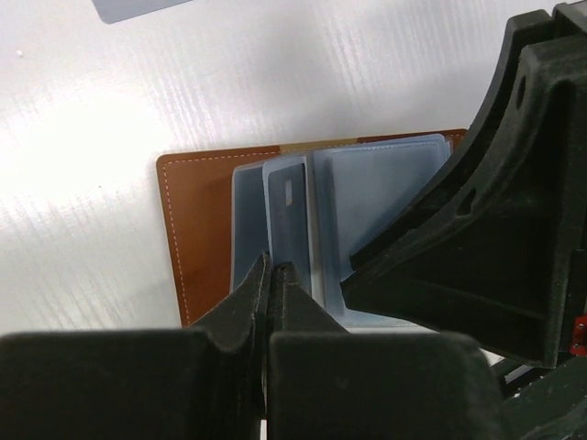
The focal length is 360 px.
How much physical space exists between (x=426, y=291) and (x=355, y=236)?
5.2 centimetres

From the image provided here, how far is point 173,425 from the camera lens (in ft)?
0.12

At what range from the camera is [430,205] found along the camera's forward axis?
0.468 ft

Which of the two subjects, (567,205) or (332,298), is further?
(332,298)

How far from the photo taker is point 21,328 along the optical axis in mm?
160

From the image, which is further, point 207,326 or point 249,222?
point 249,222

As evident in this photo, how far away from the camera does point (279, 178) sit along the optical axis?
0.15 meters

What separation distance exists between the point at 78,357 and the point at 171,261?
0.15m

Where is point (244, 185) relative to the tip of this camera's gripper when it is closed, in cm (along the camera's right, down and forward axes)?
(-1.7, -3.6, 1.4)

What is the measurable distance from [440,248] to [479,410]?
97mm

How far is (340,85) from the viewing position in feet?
0.61

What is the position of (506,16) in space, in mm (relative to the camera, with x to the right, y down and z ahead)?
(125, -123, 210)

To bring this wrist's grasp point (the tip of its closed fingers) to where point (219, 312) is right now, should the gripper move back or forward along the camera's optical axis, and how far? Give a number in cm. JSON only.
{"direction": "back", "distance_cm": 5.8}

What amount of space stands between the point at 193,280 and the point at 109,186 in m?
0.06

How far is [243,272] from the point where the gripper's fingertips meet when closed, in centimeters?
2.2

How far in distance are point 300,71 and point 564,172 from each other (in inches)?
5.16

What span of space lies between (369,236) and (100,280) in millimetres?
130

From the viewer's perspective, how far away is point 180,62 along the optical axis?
0.16 meters

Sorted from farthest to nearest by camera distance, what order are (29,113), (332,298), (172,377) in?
1. (332,298)
2. (29,113)
3. (172,377)

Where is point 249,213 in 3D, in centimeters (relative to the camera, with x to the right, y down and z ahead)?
(-2.1, -0.5, 16.4)

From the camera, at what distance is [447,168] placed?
138mm

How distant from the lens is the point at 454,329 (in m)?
0.14

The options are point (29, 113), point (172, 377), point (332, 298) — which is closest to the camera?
point (172, 377)

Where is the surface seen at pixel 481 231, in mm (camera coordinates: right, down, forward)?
(56, 2, 109)

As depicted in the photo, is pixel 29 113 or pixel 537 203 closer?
pixel 537 203

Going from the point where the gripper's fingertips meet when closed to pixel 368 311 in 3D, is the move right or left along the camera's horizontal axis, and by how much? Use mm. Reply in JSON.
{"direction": "right", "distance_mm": 38}

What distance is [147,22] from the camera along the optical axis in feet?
0.51
